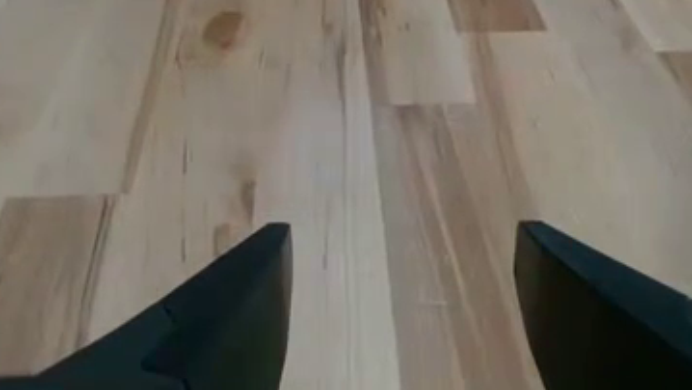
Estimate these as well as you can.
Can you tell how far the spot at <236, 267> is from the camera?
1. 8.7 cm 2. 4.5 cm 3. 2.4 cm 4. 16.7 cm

1

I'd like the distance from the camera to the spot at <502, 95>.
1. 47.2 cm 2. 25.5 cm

2

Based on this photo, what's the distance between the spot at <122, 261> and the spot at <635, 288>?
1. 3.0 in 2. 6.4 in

2

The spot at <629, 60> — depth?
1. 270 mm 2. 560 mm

1

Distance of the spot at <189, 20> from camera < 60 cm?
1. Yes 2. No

1

